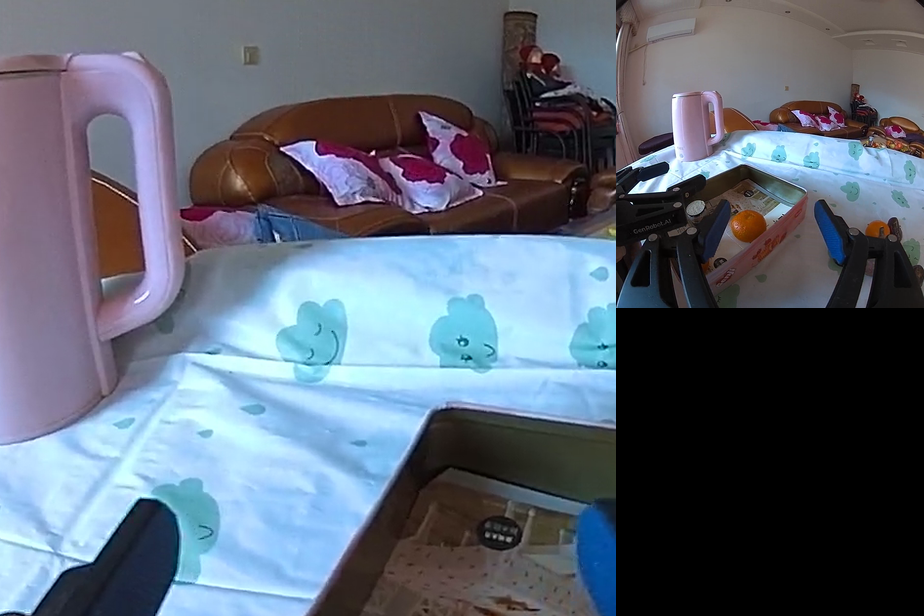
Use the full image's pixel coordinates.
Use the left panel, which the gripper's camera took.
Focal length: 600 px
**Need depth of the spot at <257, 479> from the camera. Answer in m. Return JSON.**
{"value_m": 0.274}

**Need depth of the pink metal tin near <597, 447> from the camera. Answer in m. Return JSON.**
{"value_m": 0.217}

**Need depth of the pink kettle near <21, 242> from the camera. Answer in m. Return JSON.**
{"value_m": 0.303}

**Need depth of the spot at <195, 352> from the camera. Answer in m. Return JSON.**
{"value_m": 0.387}

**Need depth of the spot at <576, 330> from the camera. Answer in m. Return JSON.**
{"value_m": 0.359}

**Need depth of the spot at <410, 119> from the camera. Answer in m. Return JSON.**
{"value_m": 3.046}

